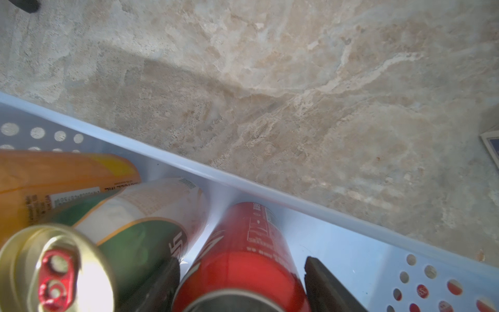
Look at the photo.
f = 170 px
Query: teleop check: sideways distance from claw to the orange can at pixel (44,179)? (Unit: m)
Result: left 0.116
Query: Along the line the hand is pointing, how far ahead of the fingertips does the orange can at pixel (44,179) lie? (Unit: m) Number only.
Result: 0.024
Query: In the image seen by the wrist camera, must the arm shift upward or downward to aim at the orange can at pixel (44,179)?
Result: up
